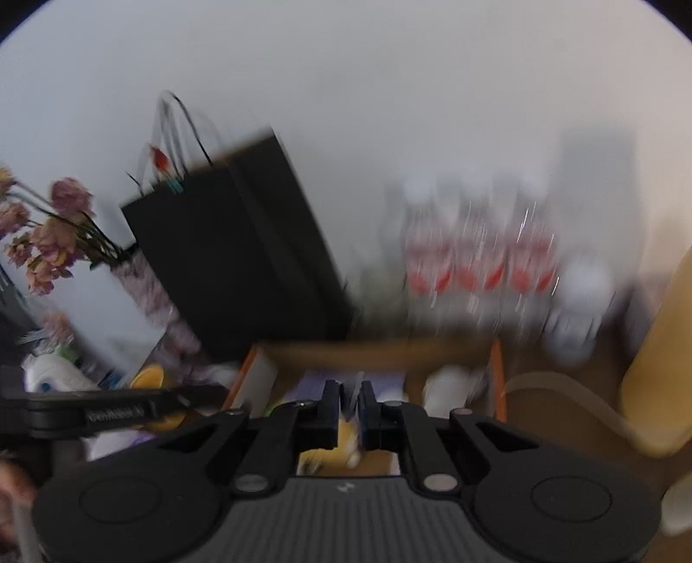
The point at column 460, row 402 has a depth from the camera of 35cm.
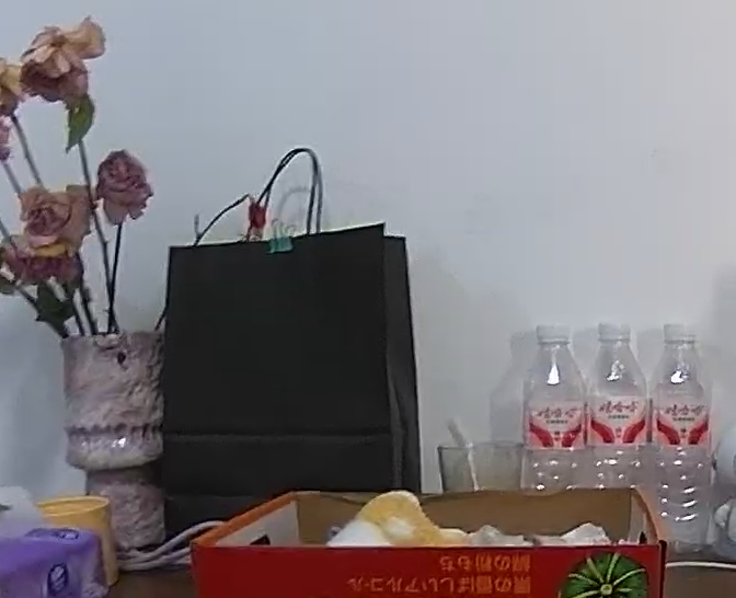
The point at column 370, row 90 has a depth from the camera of 92cm.
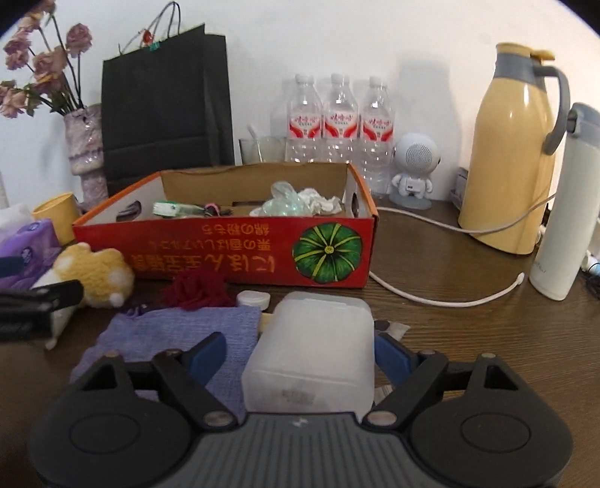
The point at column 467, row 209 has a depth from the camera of 37cm.
